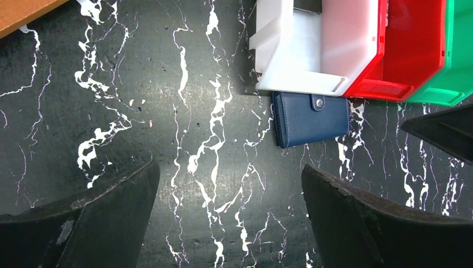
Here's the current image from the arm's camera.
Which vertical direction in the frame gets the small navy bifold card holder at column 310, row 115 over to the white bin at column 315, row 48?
Up
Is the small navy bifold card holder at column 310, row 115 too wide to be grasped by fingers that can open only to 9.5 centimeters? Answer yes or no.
No
